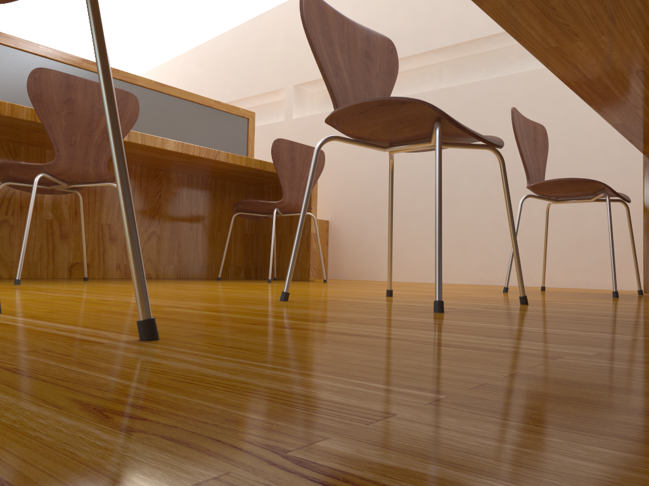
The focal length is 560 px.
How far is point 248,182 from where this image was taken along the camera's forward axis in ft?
10.6

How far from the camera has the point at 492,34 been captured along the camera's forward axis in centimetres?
330

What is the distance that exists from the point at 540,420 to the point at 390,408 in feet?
0.23

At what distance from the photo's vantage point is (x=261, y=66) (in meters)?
4.53

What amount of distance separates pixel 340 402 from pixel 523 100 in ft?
10.5

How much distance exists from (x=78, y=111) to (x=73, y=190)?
1.28 ft

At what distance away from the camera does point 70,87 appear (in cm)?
183

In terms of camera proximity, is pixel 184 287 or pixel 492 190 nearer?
pixel 184 287

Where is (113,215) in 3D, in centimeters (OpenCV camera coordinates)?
(-100, -13, 267)

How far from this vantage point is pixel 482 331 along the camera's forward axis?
66 centimetres

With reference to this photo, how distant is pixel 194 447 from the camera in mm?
214

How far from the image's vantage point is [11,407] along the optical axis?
27cm

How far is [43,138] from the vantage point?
86.9 inches

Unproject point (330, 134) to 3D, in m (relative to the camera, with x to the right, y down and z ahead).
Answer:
(0.04, -0.78, 4.03)

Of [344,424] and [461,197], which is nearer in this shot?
[344,424]

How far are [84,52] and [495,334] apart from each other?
7.13 m

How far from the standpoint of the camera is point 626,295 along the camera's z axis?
198 centimetres

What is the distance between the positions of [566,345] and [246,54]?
451cm

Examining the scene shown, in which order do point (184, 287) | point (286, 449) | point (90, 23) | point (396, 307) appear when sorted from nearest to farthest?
point (286, 449)
point (90, 23)
point (396, 307)
point (184, 287)

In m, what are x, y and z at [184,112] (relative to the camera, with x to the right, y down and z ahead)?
(-0.76, -0.71, 3.05)

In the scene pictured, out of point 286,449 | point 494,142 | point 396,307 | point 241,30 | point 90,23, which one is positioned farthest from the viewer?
point 241,30

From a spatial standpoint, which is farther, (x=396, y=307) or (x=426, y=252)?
(x=426, y=252)

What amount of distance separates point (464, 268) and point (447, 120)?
2396 mm
